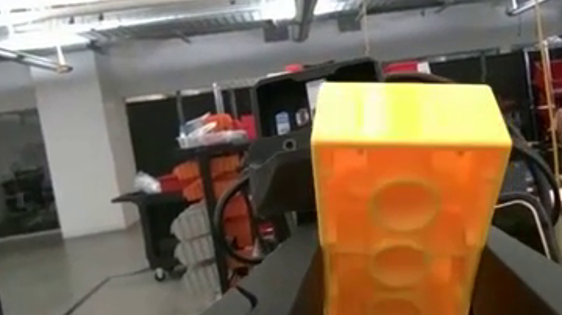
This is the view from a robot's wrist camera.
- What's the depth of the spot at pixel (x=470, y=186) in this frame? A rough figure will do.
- The spot at pixel (x=470, y=186) sits about 8cm away.
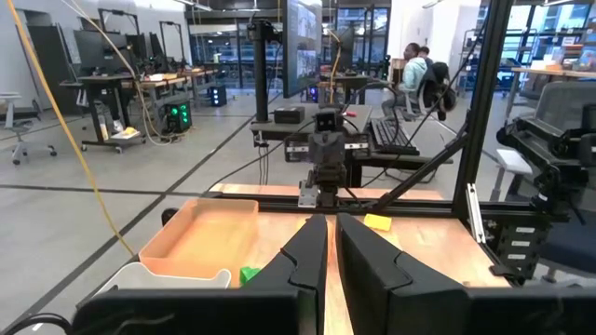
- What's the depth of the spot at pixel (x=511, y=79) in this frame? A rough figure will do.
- The spot at pixel (x=511, y=79) sits about 463cm away.
